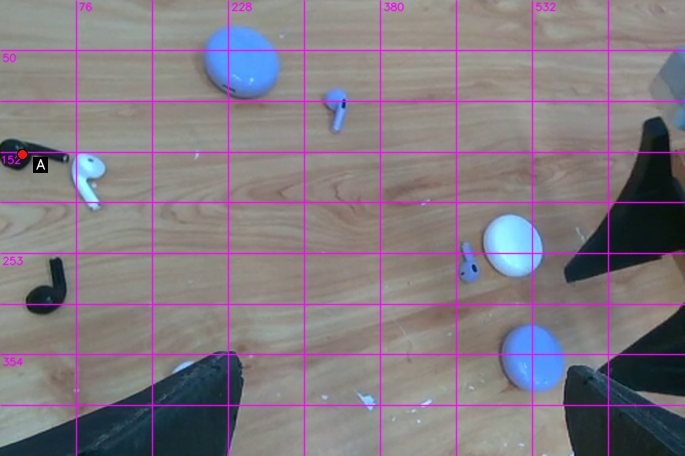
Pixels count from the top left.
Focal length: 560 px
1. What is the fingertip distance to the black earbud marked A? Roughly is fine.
roughly 0.28 metres
